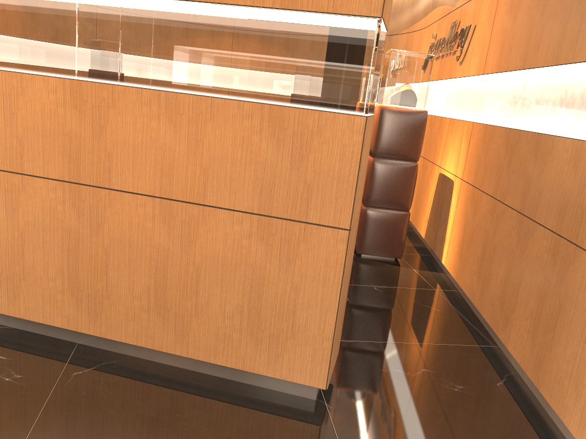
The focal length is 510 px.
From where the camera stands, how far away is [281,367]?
2.55 meters

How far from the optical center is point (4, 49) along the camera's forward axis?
2530 millimetres

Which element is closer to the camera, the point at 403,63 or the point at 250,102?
the point at 250,102

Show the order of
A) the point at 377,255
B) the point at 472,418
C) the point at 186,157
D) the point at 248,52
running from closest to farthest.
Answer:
the point at 248,52 < the point at 186,157 < the point at 472,418 < the point at 377,255

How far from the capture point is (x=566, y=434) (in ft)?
8.34

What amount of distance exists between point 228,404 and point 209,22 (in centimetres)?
181

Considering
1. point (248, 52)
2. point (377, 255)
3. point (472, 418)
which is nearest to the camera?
point (248, 52)

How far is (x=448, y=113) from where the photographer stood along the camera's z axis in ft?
17.4

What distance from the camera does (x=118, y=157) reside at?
98.8 inches

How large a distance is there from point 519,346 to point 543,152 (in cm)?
118

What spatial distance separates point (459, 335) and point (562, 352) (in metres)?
1.03

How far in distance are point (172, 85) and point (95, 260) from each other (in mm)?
1012

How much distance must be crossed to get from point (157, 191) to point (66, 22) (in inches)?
35.8

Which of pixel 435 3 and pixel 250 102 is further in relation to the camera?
pixel 435 3

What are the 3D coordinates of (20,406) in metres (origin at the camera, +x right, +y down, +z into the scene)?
(-1.23, 0.85, 2.29)

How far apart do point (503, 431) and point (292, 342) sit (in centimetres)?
115

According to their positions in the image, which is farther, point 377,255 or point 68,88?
point 377,255

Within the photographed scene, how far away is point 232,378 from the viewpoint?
8.83 feet

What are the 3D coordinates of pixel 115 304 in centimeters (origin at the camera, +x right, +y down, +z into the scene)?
(-94, 45, 270)

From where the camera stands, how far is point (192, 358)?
2.66 meters

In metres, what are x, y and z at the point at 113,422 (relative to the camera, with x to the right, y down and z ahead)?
(-0.80, 0.91, 2.26)

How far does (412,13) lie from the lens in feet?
25.0

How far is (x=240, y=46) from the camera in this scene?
2262 mm
